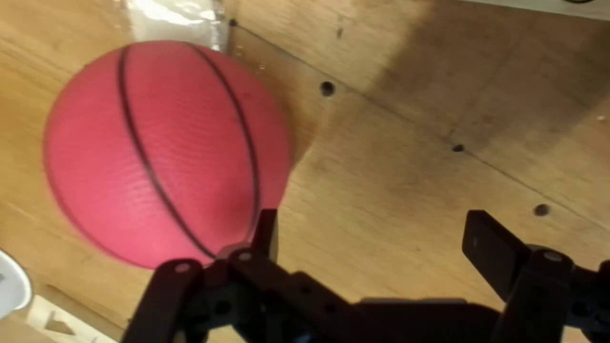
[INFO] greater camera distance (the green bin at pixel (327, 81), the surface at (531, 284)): Not in view.
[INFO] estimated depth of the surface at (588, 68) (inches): 7.5
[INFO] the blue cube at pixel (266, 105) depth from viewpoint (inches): No blue cube in view.
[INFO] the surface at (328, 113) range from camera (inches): 8.9
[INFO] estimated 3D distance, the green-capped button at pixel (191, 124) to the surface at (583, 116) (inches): Not found.
